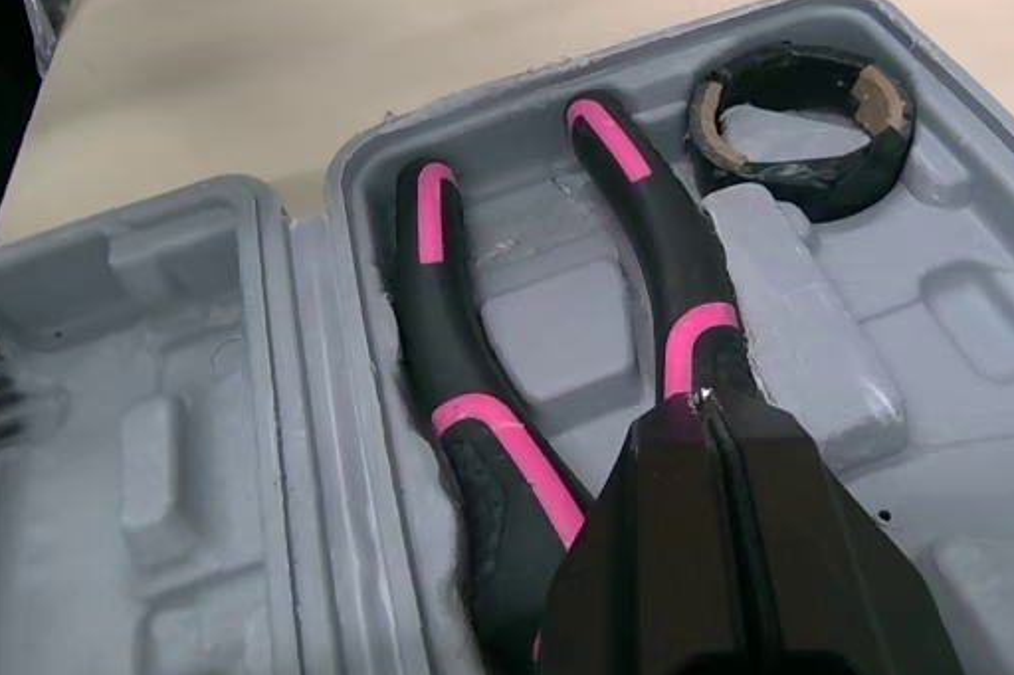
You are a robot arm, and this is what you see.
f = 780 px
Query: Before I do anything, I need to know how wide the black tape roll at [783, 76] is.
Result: Around 4.4 centimeters
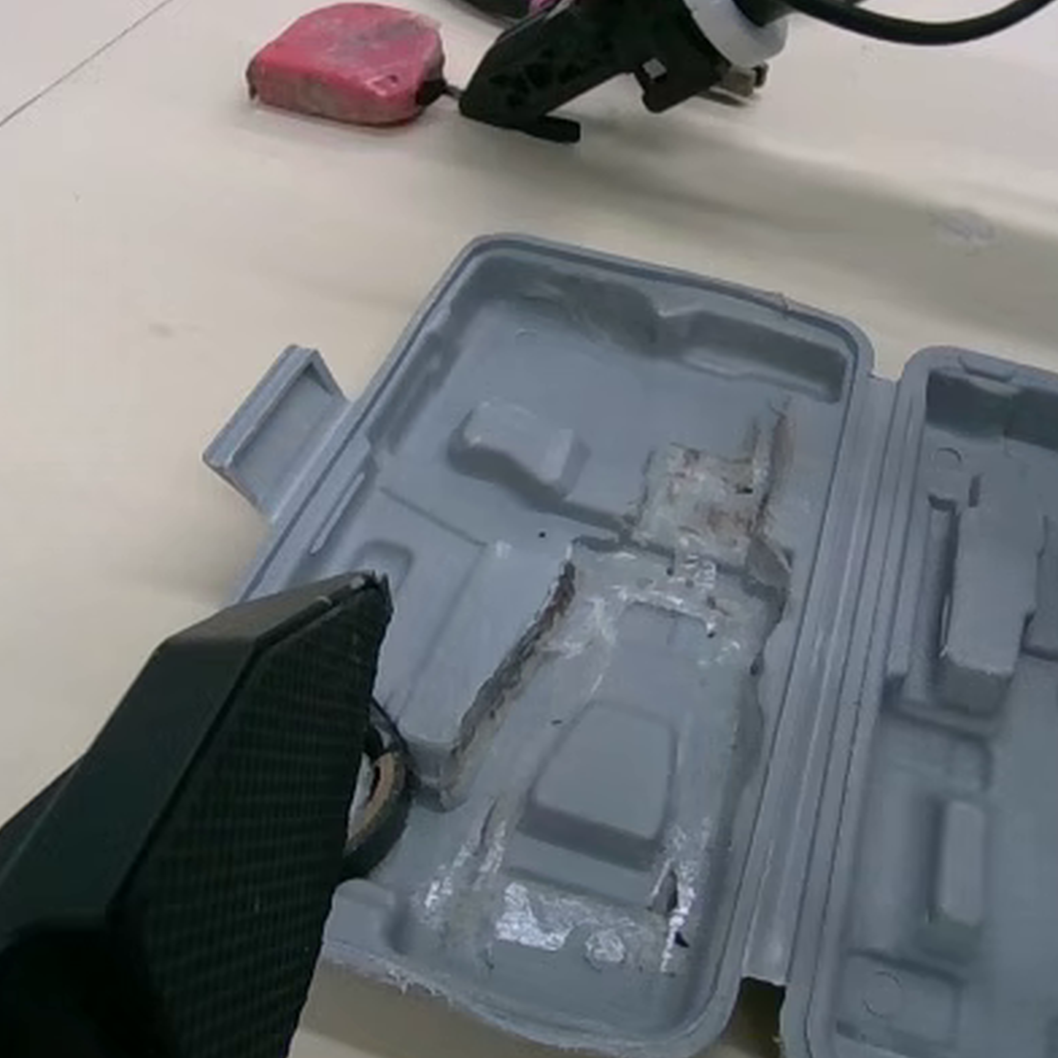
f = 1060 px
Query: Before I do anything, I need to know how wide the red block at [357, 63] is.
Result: Around 6.2 centimeters
